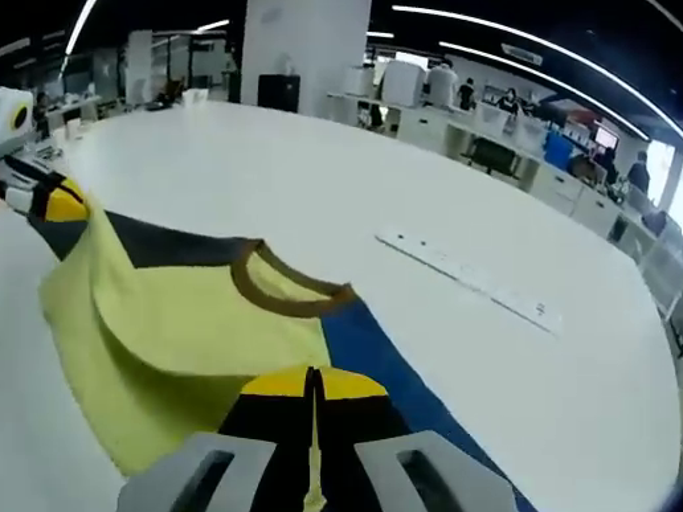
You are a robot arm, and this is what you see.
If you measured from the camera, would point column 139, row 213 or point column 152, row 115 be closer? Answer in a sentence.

The nearer one is point column 139, row 213.

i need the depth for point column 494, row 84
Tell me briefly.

187.9 in.

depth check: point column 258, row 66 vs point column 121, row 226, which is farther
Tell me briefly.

Probably point column 258, row 66.

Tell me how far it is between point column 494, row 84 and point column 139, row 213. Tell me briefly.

About 274.2 in, straight-line.

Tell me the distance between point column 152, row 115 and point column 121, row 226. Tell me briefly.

About 41.3 in, straight-line.

